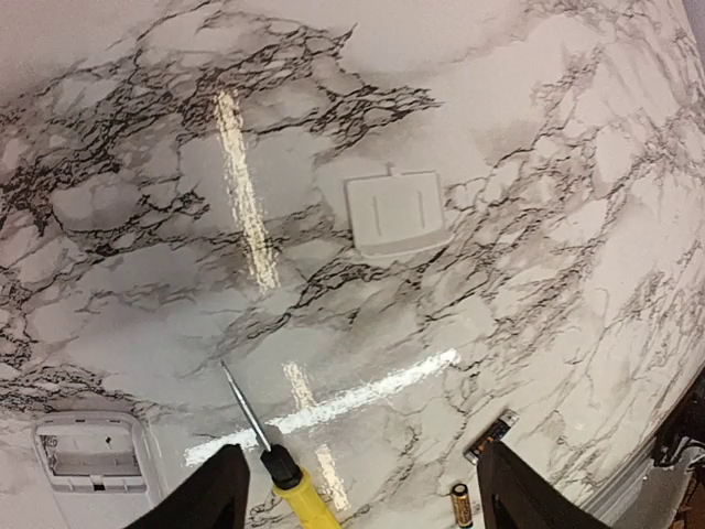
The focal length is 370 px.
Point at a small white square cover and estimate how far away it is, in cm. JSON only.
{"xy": [397, 215], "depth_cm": 16.9}
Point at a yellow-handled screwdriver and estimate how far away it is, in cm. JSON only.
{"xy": [289, 485], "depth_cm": 14.9}
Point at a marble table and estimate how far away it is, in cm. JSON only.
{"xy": [573, 254], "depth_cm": 22.4}
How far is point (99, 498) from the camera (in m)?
0.130
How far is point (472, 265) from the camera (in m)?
0.190
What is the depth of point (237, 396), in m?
0.153
